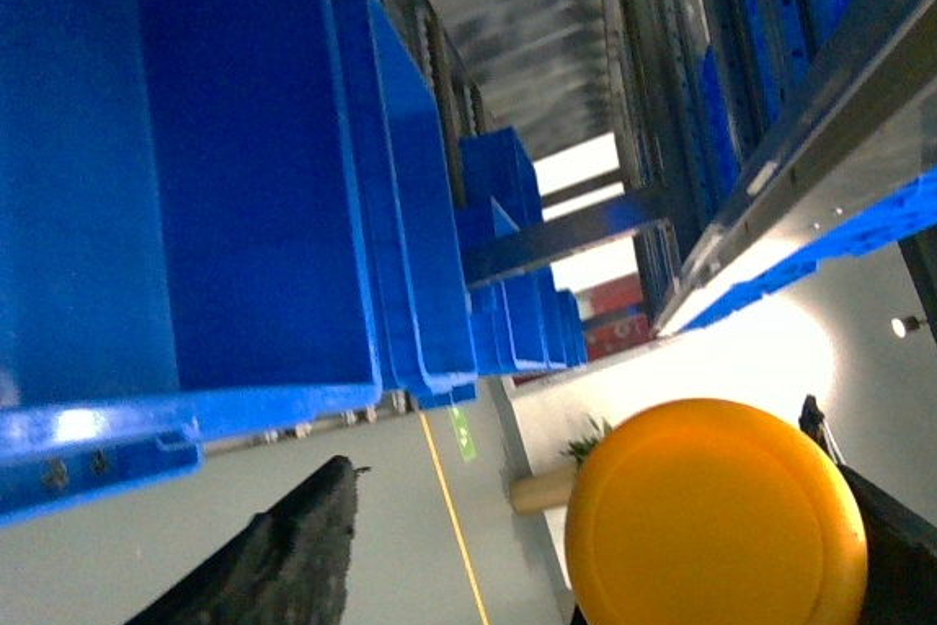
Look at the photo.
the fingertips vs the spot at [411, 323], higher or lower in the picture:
lower
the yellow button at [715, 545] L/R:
right
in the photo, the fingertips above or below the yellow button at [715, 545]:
above
